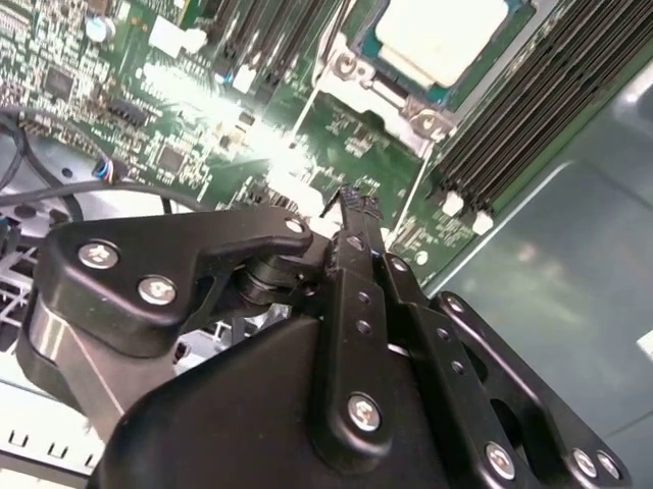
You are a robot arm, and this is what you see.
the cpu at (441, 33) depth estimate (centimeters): 16.6
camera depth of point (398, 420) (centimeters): 7.3
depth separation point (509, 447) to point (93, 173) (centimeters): 12.1
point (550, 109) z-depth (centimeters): 18.9
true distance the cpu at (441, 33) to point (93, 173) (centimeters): 16.9
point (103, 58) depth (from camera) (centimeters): 18.0
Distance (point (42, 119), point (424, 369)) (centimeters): 21.2
